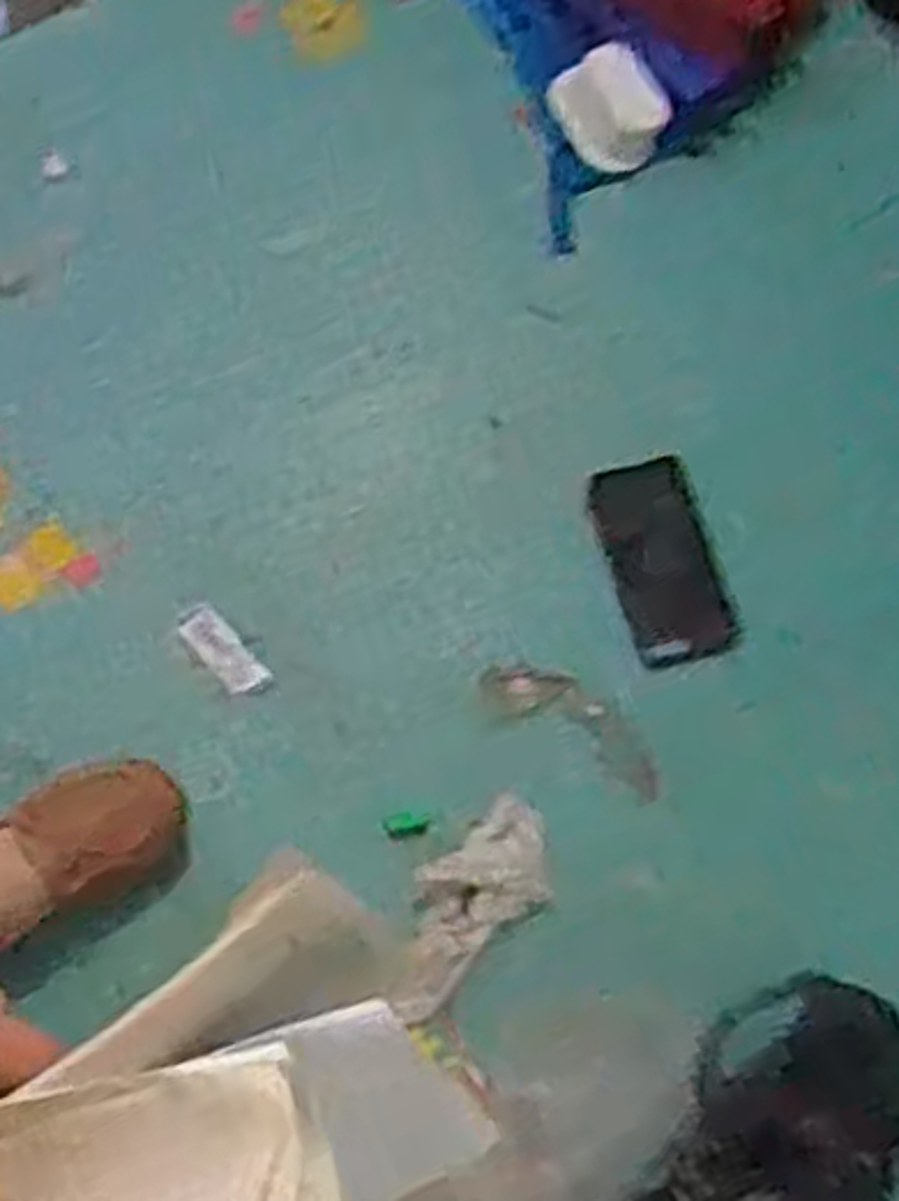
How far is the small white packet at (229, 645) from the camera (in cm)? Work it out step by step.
Opposite edges: (186, 612), (260, 692)
True size across the line of sight ≈ 8.2 cm
Size in the image = √((260 - 186)² + (692 - 612)²) = 109 px
Focal length ≈ 1540 px
Distance = focal length × true size / size in the image = 1540 × 8.2 / 109 = 115.9 cm
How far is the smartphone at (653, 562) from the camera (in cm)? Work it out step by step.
Opposite edges: (627, 465), (694, 662)
True size across the line of sight ≈ 15.1 cm
Size in the image = √((694 - 627)² + (662 - 465)²) = 208 px
Distance = focal length × true size / size in the image = 1540 × 15.1 / 208 = 111.8 cm
